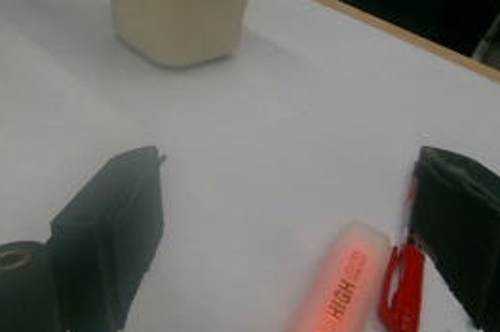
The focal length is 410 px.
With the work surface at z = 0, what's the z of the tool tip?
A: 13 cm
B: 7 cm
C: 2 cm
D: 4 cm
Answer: B
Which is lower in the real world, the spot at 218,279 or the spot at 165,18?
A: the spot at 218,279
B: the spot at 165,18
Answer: A
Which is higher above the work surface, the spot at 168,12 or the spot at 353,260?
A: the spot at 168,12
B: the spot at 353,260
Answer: A
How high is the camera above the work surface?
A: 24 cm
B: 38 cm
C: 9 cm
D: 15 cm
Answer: D
